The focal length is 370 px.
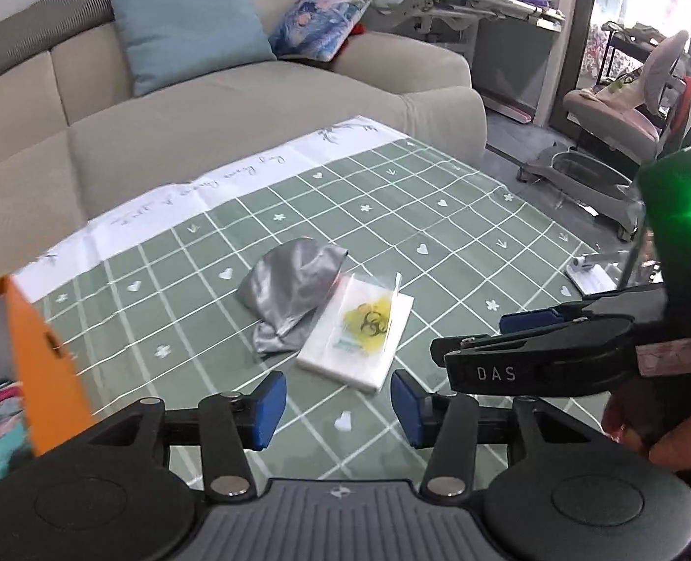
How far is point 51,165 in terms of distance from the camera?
1.812 ft

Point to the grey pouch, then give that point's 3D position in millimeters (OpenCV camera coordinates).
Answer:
[292,286], at (-44, 5, 301)

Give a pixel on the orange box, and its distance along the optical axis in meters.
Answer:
(43, 350), 0.200 meters

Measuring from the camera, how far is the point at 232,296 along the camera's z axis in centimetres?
33.4

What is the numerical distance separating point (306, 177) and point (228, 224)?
13.2 centimetres

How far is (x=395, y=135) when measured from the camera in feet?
1.93

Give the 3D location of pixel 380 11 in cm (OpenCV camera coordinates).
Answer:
(13.6, -102.5, 112.2)

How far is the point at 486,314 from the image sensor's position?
32.9cm

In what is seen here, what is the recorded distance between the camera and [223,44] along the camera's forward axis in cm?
83.4

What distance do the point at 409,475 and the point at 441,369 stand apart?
0.09 meters

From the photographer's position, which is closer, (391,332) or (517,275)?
(391,332)

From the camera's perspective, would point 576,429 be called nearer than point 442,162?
Yes

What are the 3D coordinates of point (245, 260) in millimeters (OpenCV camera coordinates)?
(-102, -20, 368)

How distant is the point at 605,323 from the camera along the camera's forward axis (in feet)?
0.43

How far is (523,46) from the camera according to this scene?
151.9 cm

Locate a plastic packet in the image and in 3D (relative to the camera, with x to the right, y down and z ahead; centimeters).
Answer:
(363,333), at (1.5, 4.2, 28.8)

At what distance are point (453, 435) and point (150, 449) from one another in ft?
0.22

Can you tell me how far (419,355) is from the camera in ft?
0.97

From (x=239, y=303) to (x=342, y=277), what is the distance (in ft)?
0.32

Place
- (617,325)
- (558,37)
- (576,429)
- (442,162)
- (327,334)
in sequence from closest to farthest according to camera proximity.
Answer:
(576,429) → (617,325) → (327,334) → (442,162) → (558,37)
